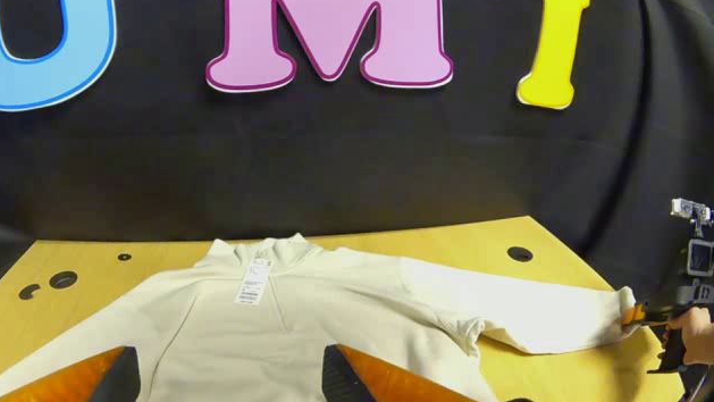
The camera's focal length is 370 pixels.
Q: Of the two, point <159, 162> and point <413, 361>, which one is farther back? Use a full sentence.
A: Of the two, point <159, 162> and point <413, 361>, the farther is point <159, 162>.
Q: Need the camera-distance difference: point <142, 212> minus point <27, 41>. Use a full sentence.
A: Along the optical axis, point <142, 212> is offset behind point <27, 41> by 251 mm.
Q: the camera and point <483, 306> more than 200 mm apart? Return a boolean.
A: True
